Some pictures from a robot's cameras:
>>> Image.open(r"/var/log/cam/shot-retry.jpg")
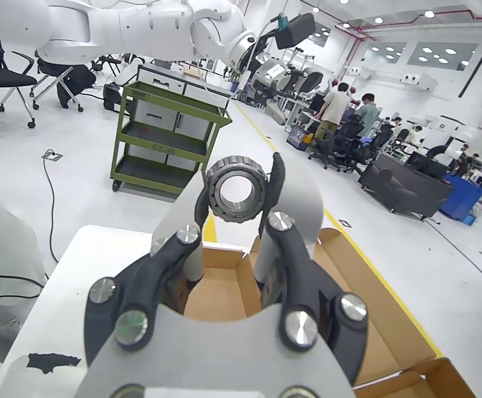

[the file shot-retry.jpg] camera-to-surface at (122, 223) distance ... 5 feet.
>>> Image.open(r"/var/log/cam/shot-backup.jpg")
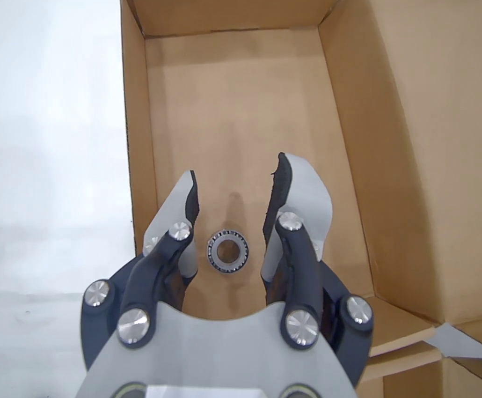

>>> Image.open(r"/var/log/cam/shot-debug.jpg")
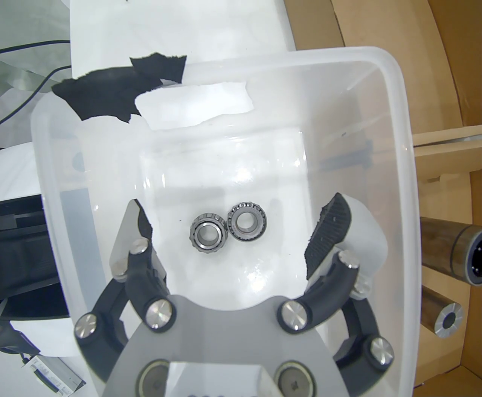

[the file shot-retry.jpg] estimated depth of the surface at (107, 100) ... 9 feet.
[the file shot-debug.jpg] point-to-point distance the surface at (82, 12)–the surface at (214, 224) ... 1 foot.
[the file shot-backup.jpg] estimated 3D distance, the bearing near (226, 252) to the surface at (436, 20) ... 1 foot.
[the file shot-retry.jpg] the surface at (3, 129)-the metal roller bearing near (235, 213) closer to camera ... The metal roller bearing near (235, 213).
